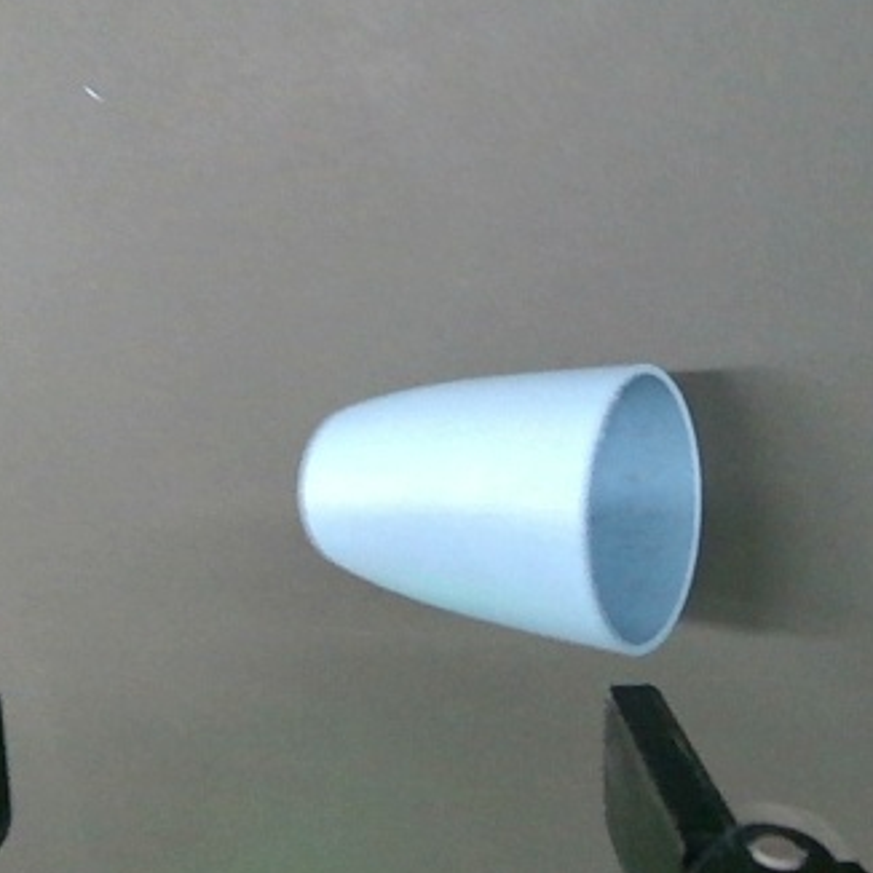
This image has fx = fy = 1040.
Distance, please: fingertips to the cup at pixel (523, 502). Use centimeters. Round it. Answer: 11 cm
